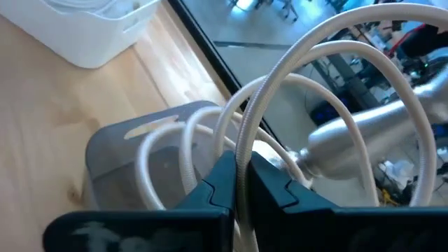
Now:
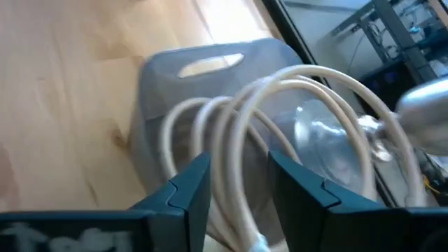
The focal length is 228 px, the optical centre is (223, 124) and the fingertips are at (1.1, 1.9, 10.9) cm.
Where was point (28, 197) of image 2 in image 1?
out of view
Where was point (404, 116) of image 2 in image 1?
[310, 151]
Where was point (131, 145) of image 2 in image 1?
[85, 199]
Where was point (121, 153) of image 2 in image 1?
[76, 208]
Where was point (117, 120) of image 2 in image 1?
[73, 177]
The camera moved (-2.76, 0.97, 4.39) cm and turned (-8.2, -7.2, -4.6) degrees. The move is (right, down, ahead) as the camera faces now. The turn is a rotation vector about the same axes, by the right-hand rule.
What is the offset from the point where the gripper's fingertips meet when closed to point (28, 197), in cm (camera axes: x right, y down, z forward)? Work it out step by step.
Same point in image 1: out of view, so can't triangulate
Depth by eye ≈ 13.1 cm
Right of the camera = (x - centre x) * depth / focal length = (28 - 223) * 13.1 / 228 = -11.2 cm
Down from the camera = (y - centre y) * depth / focal length = (197 - 124) * 13.1 / 228 = 4.2 cm
From the fingertips = (right, down, depth) - fingertips = (-11.2, 4.2, 13.1) - (1.1, 1.9, 10.9) = (-12.3, 2.3, 2.2) cm
Between the fingers? no
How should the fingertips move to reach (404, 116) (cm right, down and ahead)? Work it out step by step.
Same point in image 1: (310, 151)
Lens distortion: small
Corrected for the turn = (310, 151) rotated by (8.2, 7.2, 4.6) degrees = (342, 127)
Disparity in x = 342 - 404 = -62 px
Pixels from centre = 342 - 223 = 119 px
Depth = (focal length * move right - pixels from centre * move ahead) / disparity = (228 * (-2.76) - 119 * 4.39) / (-62) = (-629.28 - 522.41) / (-62) = -1151.69 / (-62) = 18.6 cm
Right of the camera ≈ 15.0 cm
Down from the camera ≈ -0.7 cm
From the fingertips = (right, down, depth) - fingertips = (15.0, -0.7, 18.6) - (1.1, 1.9, 10.9) = (13.9, -2.6, 7.7) cm
Between the fingers? no
